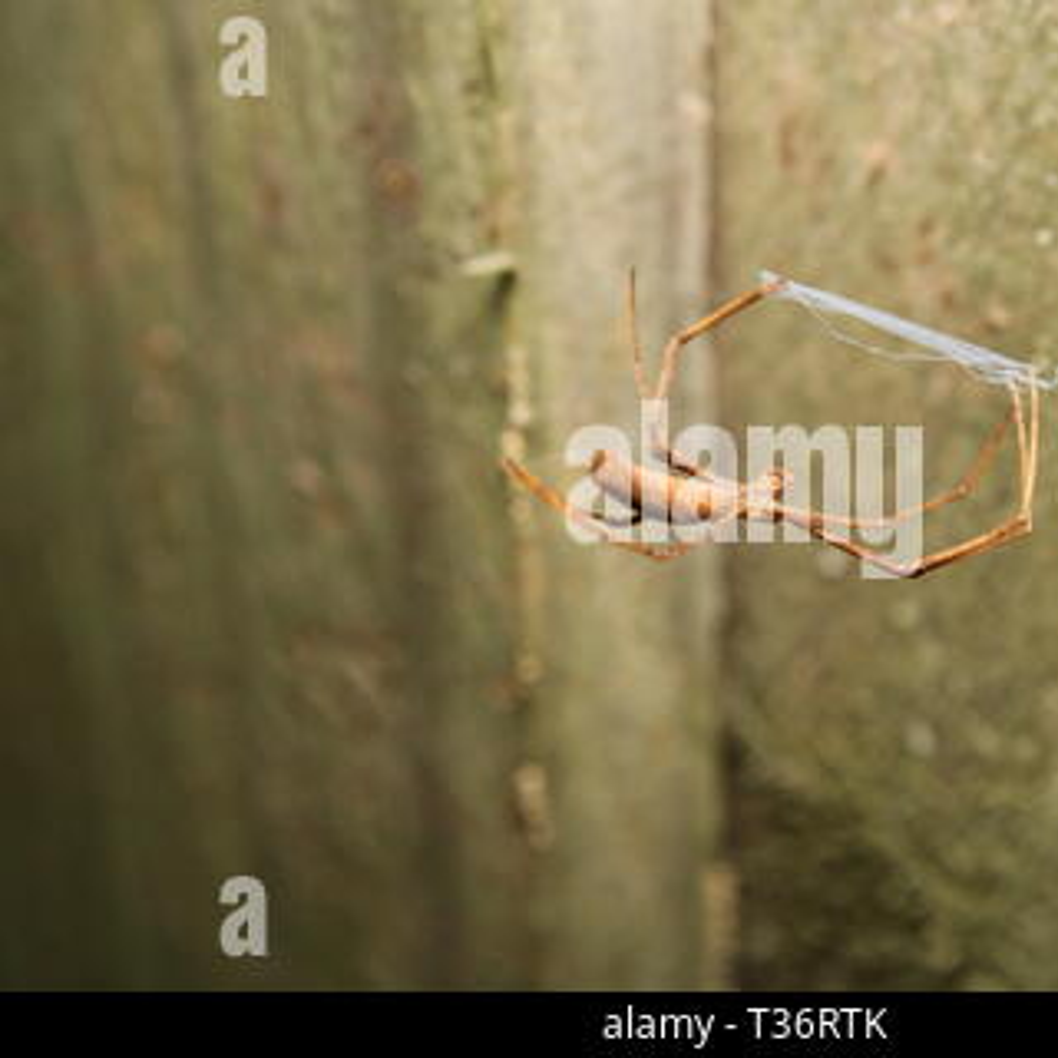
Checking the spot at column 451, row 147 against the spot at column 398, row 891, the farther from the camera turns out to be the spot at column 398, row 891.
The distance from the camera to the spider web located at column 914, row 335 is 26.1 cm.
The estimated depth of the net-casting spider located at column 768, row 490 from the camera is 25.4 cm.
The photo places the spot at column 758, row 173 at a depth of 28.0 cm.
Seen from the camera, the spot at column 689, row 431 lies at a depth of 29.4 cm.
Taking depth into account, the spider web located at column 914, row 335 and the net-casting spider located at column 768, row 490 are 2.7 cm apart.
